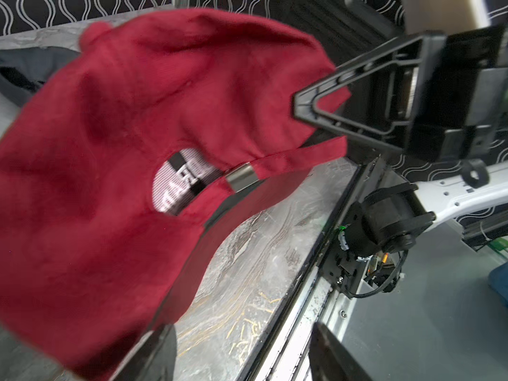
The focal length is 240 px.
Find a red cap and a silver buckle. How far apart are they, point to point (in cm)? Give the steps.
Red cap: pixel (104, 108), depth ≈ 11.2 cm
Silver buckle: pixel (242, 176), depth ≈ 16.7 cm
Gap in the image plane ≈ 6.9 cm
Depth gap = 16.7 - 11.2 = 5.5 cm
Total distance = √(gap in the image plane² + depth gap²) = √(6.9² + 5.5²) = 8.8 cm
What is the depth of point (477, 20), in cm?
14.5
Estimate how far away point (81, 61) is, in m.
0.100
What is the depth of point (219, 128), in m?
0.165
